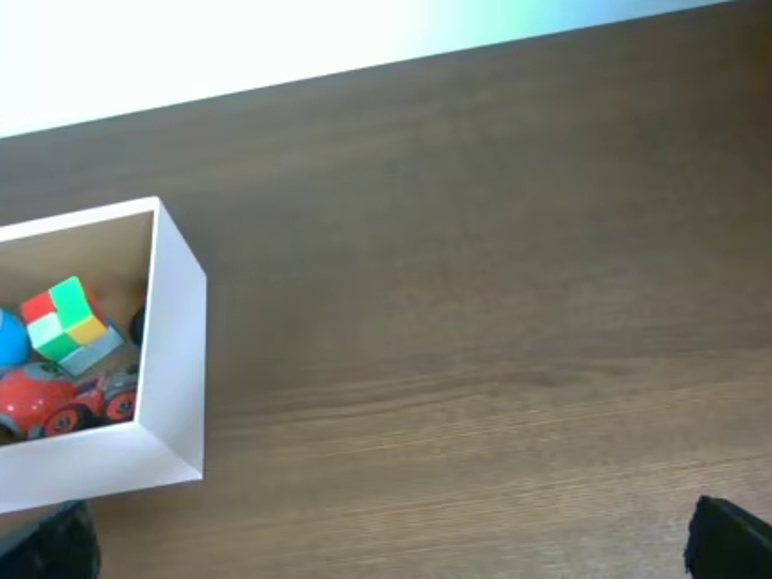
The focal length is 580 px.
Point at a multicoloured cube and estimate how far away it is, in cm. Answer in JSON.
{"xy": [74, 339], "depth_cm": 45.5}
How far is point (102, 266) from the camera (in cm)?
48.2
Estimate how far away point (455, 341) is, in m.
0.45
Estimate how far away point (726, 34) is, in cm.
61.0
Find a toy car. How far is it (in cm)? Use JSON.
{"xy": [47, 406], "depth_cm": 41.3}
